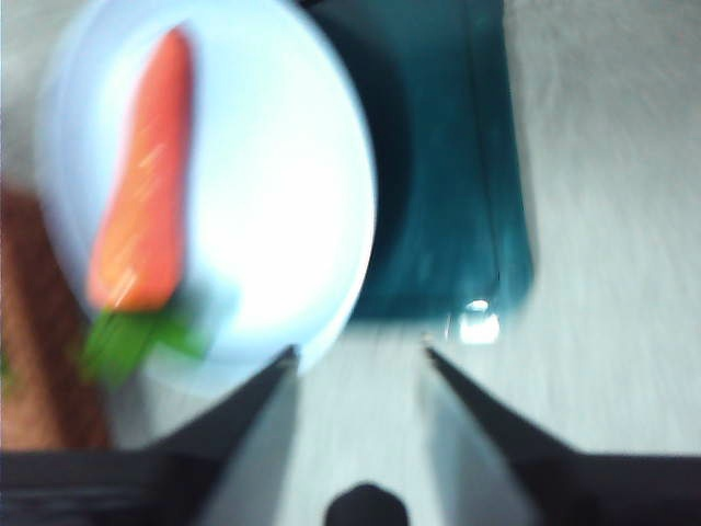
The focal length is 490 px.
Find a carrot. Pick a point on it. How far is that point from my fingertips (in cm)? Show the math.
Where the fingertips would meet: pixel (363, 380), depth ~ 12.3 cm
Carrot: pixel (135, 273), depth ~ 24.9 cm
Ahead = object depth - fingertip depth = 24.9 - 12.3 = 12.6 cm
Right of the fingertips ~ -11.3 cm
Down from the fingertips ~ -2.4 cm
Distance = sqrt(ahead**2 + right**2 + down**2) = sqrt(12.6**2 + (-11.3)**2 + (-2.4)**2) = 17.1 cm
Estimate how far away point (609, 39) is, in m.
0.182
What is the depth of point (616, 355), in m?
0.208
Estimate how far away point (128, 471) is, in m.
0.055
